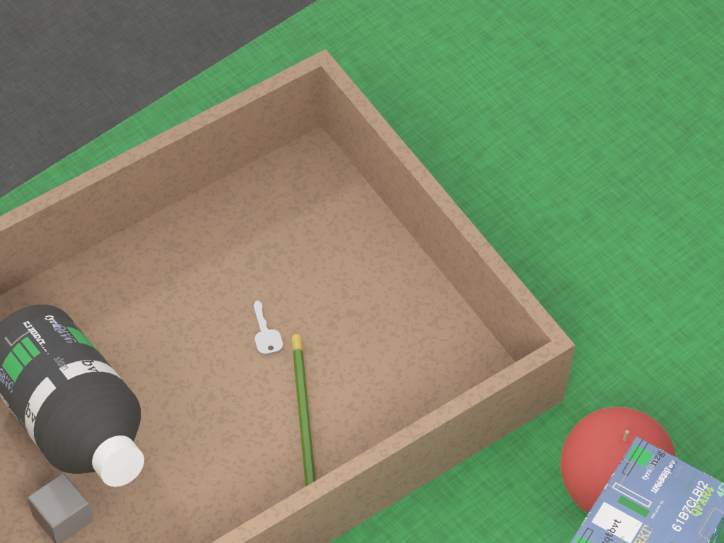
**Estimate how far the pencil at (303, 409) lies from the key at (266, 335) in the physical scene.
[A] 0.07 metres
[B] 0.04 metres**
A

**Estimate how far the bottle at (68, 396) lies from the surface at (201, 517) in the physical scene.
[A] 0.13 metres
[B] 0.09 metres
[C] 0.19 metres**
A

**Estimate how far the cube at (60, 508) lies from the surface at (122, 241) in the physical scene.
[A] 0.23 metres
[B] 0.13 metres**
A

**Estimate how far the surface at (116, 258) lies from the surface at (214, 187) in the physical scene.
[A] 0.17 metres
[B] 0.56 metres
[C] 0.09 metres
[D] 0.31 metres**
C

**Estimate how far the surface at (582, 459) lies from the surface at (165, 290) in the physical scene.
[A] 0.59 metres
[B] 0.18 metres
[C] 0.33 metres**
C

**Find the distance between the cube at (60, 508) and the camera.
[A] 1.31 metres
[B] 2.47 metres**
A

